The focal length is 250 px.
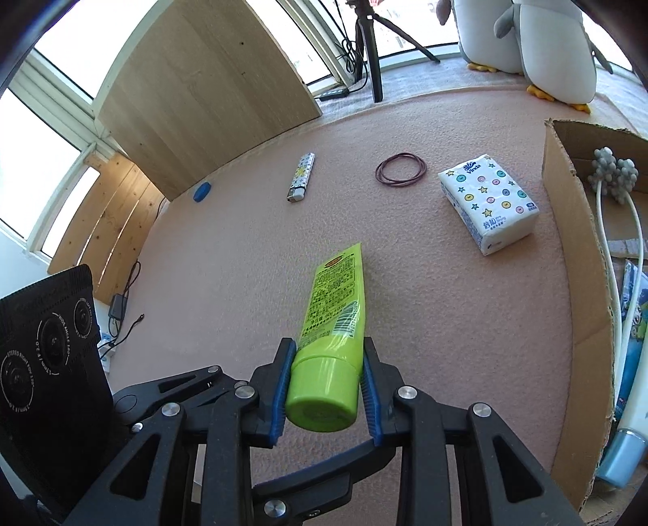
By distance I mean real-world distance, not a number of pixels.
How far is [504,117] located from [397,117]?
0.484 feet

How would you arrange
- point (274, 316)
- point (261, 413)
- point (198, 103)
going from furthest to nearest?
1. point (198, 103)
2. point (274, 316)
3. point (261, 413)

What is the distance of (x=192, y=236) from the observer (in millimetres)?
424

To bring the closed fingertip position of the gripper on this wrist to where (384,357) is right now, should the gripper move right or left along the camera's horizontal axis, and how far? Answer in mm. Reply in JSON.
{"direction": "right", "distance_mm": 41}

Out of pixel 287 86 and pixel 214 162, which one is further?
pixel 214 162

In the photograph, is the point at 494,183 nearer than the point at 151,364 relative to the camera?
Yes

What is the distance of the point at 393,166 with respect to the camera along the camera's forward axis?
0.240 meters

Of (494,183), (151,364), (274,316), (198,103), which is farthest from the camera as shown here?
(198,103)

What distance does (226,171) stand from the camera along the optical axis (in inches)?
19.12

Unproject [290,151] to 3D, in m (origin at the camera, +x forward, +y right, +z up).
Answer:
(0.369, -0.058, 0.213)

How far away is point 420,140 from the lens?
23.8 centimetres

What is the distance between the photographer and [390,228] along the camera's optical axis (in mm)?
212

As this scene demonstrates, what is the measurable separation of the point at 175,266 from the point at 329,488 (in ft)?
1.513

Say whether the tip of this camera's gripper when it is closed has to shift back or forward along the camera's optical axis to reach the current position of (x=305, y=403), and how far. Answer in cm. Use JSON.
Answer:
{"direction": "back", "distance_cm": 4.8}

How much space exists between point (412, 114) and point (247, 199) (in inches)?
10.82

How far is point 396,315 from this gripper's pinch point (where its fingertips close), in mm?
71

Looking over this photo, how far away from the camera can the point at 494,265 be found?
0.152 meters

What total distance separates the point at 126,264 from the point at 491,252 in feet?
2.767

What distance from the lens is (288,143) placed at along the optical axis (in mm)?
388

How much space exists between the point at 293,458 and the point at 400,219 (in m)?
0.223

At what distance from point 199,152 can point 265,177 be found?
0.276m

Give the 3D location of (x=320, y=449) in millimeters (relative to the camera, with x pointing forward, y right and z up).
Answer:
(159, -4, -128)

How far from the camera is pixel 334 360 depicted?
0.305ft

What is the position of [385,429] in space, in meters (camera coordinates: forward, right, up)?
(0.065, 0.018, -0.045)

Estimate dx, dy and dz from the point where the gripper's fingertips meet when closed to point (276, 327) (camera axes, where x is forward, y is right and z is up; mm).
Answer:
(100, -46, -7)

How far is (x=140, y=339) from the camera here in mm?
390

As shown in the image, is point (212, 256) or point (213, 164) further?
point (213, 164)
